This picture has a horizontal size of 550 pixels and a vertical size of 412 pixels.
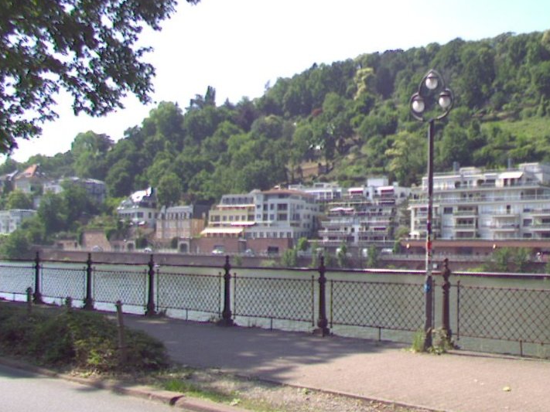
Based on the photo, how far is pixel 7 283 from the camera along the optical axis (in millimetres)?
21349

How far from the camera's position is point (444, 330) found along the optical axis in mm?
10944

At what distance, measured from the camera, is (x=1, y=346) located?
1192cm

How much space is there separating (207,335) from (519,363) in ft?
18.8

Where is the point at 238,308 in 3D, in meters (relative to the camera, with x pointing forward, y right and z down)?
(14.56, -0.65, 1.88)

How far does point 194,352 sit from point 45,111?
19075mm

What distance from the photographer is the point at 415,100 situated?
10988 mm

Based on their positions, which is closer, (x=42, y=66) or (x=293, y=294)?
(x=293, y=294)

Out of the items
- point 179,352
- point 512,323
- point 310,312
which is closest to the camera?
point 512,323

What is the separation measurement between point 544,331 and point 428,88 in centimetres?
369

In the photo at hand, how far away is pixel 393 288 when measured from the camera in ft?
38.9

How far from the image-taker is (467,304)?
10.7m

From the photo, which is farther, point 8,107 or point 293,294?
point 8,107

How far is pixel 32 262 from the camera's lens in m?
20.2

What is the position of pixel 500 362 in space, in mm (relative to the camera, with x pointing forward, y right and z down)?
(9774, 2936, 1989)

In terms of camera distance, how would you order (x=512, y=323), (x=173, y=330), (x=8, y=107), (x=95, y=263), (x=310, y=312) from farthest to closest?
(x=8, y=107) → (x=95, y=263) → (x=173, y=330) → (x=310, y=312) → (x=512, y=323)

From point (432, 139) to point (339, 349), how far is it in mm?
3296

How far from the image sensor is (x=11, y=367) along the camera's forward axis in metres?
10.7

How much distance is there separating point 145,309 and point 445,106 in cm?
842

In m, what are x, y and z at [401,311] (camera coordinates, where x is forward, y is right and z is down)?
(11.66, 1.95, 1.57)

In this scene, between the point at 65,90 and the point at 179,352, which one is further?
the point at 65,90

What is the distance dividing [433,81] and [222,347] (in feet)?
16.2

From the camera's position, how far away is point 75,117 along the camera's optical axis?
1092 inches
